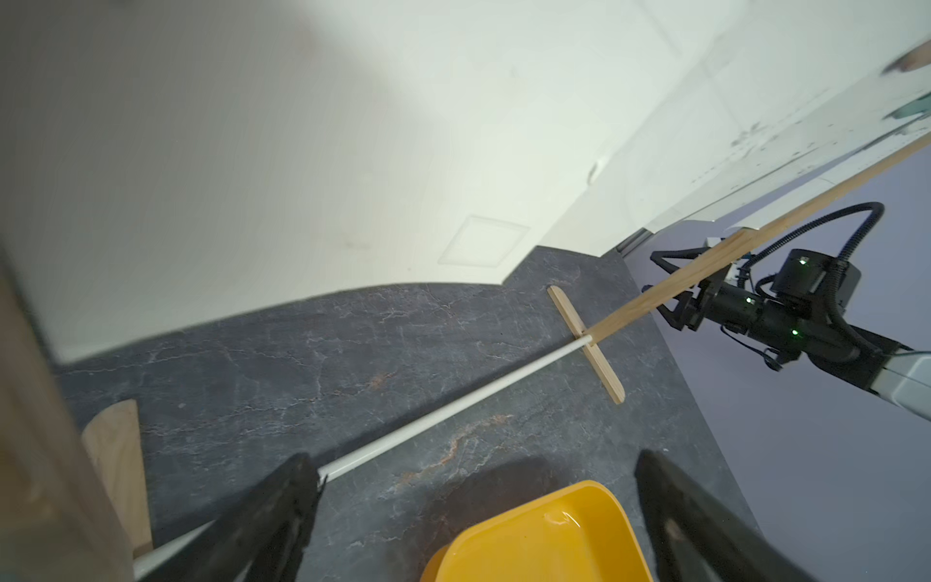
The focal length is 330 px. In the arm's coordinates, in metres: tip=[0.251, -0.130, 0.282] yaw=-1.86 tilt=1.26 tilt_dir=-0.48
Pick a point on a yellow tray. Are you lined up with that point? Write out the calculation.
Yellow tray: pixel (564, 536)
Going straight down, the gripper lands at: (307, 556)
Gap right in the image ≈ 0.278 m
Gap up in the image ≈ 0.027 m
Image right, in the arm's axes = (cos(yaw), sin(yaw)) = (cos(-1.86), sin(-1.86)) = (-0.285, -0.958)
Image up, in the arm's axes = (-sin(yaw), cos(yaw)) = (0.958, -0.285)
Move = gap right × image right + gap up × image up = 0.278 × (-0.285, -0.958) + 0.027 × (0.958, -0.285) = (-0.053, -0.274) m
Goal = tip + move = (0.251, -0.130) + (-0.053, -0.274) = (0.198, -0.404) m
Distance to move = √((-0.053)² + (-0.274)²) = 0.279 m
Lined up (within 0.02 m)? 0.279 ≥ 0.02, so no
